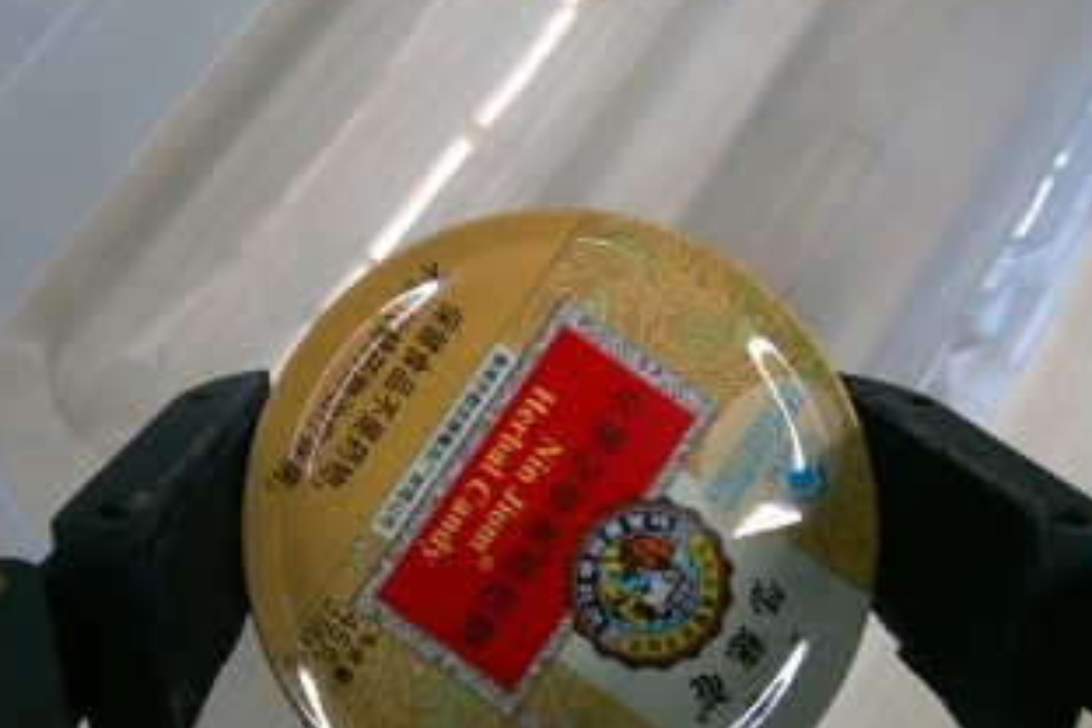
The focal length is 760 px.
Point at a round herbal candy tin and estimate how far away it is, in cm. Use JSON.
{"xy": [558, 533], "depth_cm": 7.8}
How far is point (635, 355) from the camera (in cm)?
8.0
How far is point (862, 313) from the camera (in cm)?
22.9
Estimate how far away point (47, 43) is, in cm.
24.5
